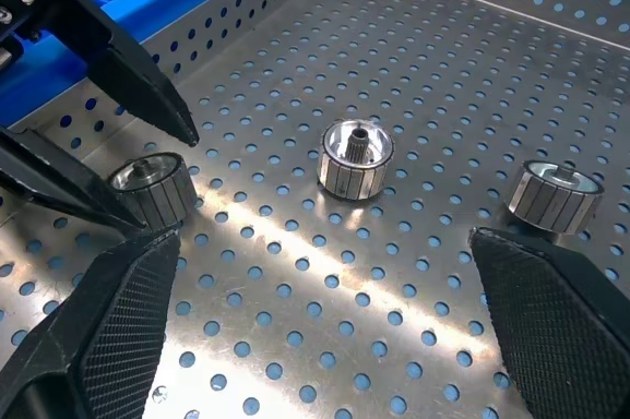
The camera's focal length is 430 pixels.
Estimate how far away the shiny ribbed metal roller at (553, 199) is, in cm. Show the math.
True span: about 3.2 cm
Edges: (541, 227), (568, 167)
Span in the image = sqrt((568 - 541)^2 + (227 - 167)^2) = 66 px
Depth = focal length * true span / span in the image = 430 * 3.2 / 66 = 20.8 cm
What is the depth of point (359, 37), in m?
0.32
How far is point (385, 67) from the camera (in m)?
0.30
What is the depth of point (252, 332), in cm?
18.5
